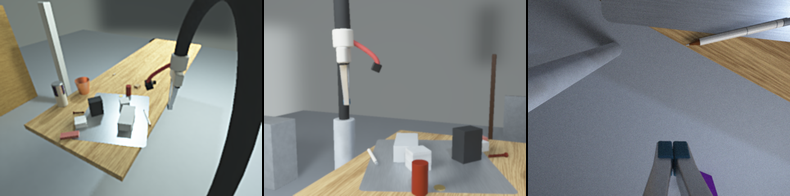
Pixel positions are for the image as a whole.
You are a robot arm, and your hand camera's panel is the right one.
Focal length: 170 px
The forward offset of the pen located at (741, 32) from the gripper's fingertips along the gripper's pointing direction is 12.4 cm.
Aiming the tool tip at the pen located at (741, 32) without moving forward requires 9.1 cm right and 7.2 cm up.
